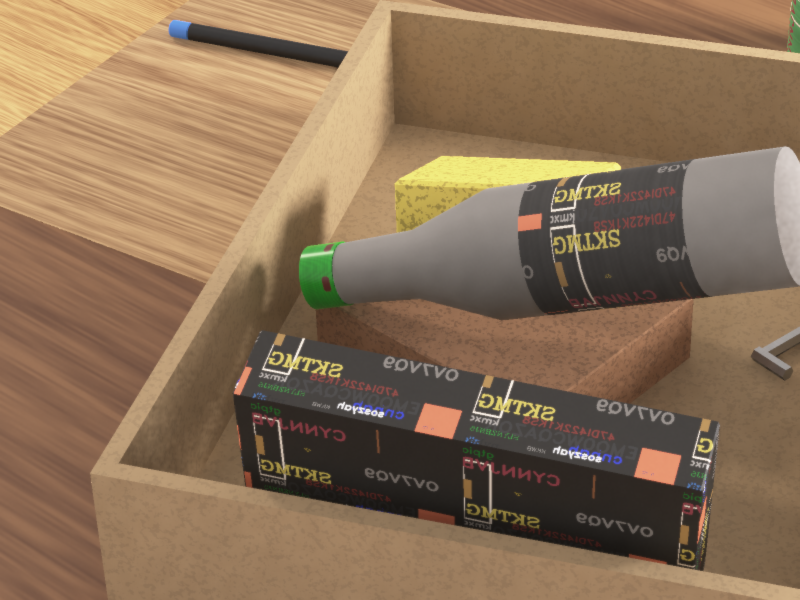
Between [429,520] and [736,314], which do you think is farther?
[736,314]

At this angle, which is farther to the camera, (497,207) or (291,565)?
(497,207)

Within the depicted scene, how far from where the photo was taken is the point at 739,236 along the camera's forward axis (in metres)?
0.956

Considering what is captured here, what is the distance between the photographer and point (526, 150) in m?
1.246

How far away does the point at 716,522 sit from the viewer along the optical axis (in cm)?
100.5

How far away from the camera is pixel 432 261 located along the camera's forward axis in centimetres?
102.2

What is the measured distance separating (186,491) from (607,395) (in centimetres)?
22.5

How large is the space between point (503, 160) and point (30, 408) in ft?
0.852

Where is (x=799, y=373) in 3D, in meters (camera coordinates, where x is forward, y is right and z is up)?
(1.086, 0.190, -0.035)

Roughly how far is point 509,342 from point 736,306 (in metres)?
0.141

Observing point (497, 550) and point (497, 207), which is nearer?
point (497, 550)

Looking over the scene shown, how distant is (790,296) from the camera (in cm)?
113.5

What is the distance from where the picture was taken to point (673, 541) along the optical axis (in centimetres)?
88.8

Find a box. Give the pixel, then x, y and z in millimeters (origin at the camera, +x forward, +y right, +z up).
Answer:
(475, 450), at (882, 29, -58)

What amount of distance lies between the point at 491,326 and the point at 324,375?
0.566ft

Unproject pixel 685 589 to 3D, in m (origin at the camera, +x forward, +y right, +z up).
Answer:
(0.874, 0.109, -0.110)

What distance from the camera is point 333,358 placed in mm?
911

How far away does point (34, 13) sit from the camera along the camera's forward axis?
2.761 m
